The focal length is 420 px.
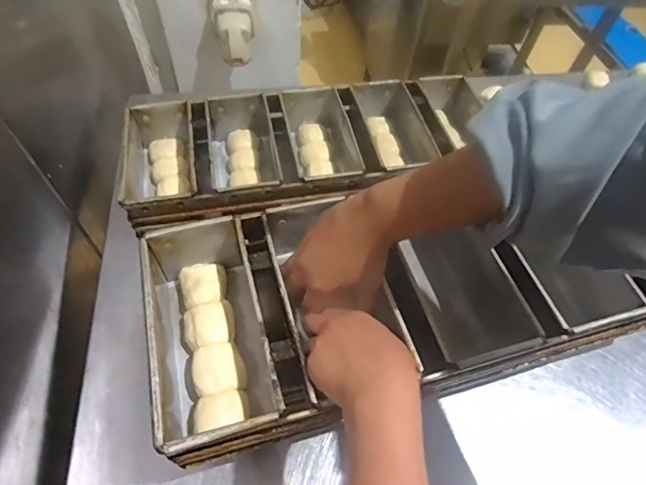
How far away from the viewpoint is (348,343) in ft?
1.100

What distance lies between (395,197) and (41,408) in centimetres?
44.5

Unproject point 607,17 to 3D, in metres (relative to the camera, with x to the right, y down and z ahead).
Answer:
(0.768, -0.608, 1.139)

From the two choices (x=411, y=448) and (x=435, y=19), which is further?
(x=435, y=19)

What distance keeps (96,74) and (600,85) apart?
3.785 ft

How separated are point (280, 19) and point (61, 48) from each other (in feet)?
1.720

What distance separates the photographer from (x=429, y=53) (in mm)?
1473

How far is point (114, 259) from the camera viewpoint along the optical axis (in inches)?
24.13

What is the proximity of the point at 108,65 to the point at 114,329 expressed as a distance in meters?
0.781

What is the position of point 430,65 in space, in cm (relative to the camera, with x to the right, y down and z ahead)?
(38.2, -62.9, 150.1)

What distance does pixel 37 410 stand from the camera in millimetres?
459

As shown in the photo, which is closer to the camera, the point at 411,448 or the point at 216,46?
the point at 411,448

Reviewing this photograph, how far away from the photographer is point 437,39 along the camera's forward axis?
1427mm

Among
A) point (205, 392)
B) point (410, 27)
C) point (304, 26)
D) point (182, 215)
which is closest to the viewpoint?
point (205, 392)

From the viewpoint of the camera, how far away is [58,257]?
0.545 m

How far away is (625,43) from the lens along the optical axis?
1.279 meters

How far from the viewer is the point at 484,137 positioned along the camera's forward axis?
27.6 centimetres

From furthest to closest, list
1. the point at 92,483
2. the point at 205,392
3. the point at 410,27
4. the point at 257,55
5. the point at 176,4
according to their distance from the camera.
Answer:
1. the point at 410,27
2. the point at 257,55
3. the point at 176,4
4. the point at 92,483
5. the point at 205,392

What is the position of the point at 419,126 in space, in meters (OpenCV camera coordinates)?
(0.166, -0.199, 0.726)

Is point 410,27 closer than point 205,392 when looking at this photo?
No

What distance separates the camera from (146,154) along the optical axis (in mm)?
725

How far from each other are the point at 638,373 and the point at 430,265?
32.0cm

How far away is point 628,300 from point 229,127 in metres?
0.634
